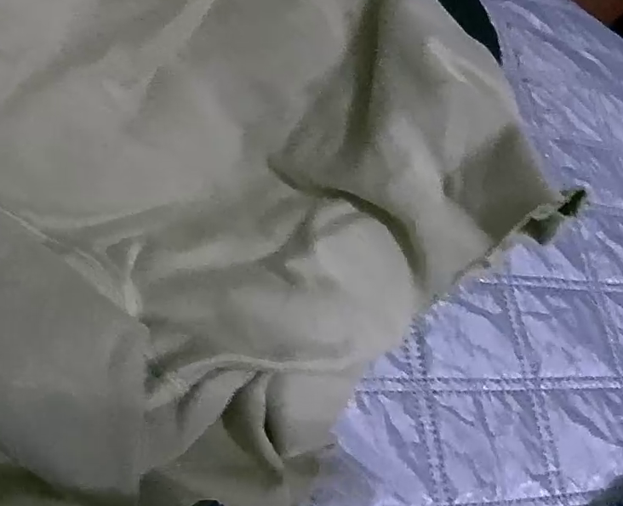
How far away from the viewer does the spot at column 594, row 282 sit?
Roughly 0.289 metres.
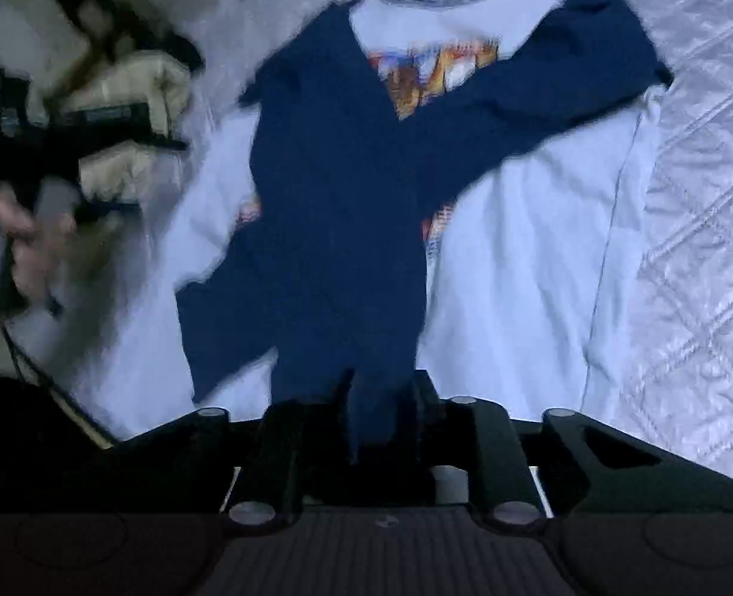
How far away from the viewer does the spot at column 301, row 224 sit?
Roughly 0.305 metres.
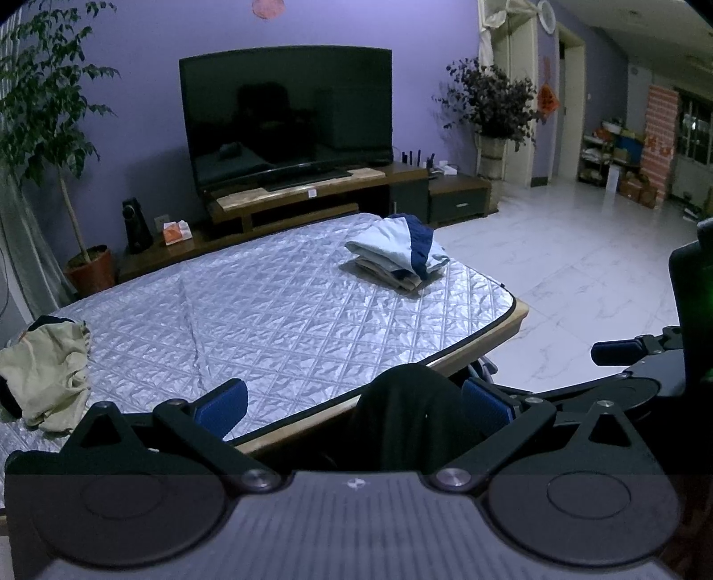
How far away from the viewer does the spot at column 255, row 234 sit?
Roughly 1.436 metres.
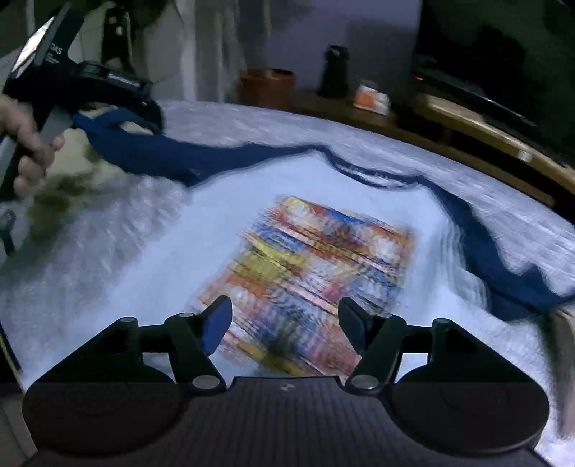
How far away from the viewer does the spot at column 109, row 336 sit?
Roughly 0.070 metres.
